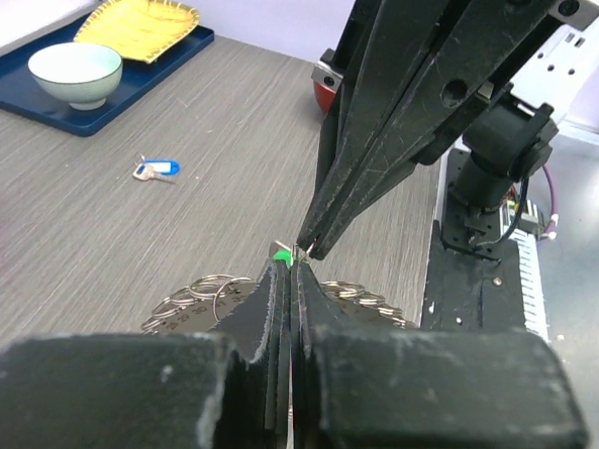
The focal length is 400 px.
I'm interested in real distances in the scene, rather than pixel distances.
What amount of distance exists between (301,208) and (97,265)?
0.739ft

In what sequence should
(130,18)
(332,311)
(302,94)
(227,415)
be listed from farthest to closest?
(130,18) → (302,94) → (332,311) → (227,415)

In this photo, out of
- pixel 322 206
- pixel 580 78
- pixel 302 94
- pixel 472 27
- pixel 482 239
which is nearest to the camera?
pixel 472 27

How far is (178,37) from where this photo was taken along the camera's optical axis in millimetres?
654

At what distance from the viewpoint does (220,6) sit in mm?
740

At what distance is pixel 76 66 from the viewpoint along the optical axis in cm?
53.3

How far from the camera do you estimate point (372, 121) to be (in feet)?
0.48

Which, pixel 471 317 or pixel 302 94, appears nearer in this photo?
pixel 471 317

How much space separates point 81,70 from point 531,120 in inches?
22.02

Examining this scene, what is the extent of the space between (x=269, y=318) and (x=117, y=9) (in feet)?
2.58

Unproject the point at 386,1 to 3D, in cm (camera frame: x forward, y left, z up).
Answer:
(12.9, -2.9, 7.3)

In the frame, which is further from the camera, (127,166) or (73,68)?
(73,68)

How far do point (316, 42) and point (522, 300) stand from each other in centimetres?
55.3

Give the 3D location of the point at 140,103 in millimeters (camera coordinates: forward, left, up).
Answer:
(565, 228, 174)

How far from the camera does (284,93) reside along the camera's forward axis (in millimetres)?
639

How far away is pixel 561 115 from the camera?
1.306 feet

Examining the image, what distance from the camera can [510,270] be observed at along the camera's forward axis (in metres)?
0.45

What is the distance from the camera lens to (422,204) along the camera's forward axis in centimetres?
50.9

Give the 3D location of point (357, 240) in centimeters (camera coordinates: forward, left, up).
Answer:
(45.1, -6.5, -1.8)

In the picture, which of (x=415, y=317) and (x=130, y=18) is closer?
(x=415, y=317)

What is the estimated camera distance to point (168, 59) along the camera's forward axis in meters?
0.65

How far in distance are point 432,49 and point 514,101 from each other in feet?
1.09

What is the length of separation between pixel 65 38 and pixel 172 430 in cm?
78.8
